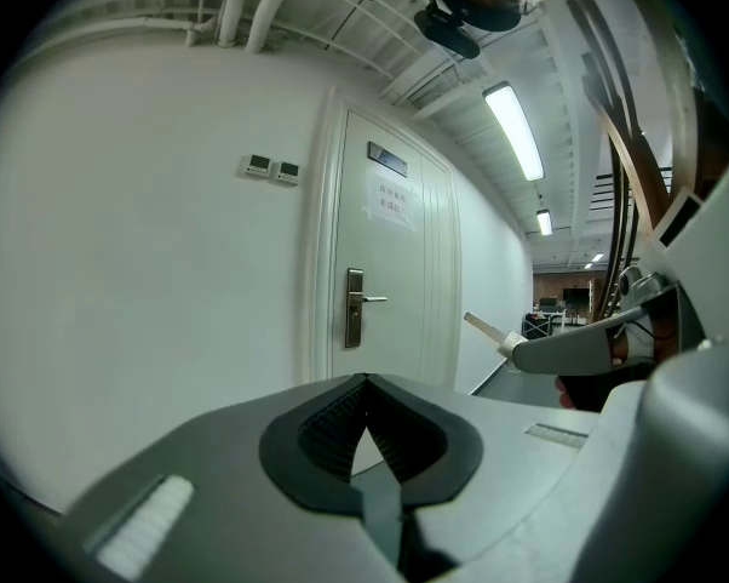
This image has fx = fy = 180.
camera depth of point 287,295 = 59.3 cm
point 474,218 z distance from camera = 144.4 cm
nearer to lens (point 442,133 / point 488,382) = Point 442,133
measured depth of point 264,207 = 53.5 cm
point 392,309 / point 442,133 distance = 160.6 cm
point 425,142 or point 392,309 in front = Point 392,309
